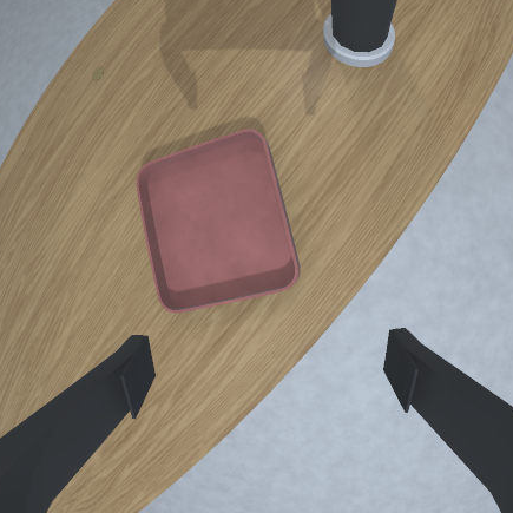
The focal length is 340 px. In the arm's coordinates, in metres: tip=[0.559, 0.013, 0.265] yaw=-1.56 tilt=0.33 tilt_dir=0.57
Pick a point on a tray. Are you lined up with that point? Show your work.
Tray: pixel (216, 224)
Spot straight below the gripper: (305, 295)
Offset right in the picture ≈ -0.100 m
Offset up in the picture ≈ 0.082 m
Picture right, in the arm's axes = (cos(yaw), sin(yaw)) = (cos(-1.56), sin(-1.56)) = (0.011, -1.000)
Picture up, in the arm's axes = (-sin(yaw), cos(yaw)) = (1.000, 0.011)
Move = offset right × picture right + offset up × picture up = -0.100 × (0.011, -1.000) + 0.082 × (1.000, 0.011) = (0.081, 0.101) m
New position = tip + move = (0.559, 0.013) + (0.081, 0.101) = (0.640, 0.114) m
Distance to move = √(0.081² + 0.101²) = 0.129 m
Lined up (within 0.02 m)? 0.129 ≥ 0.02, so no
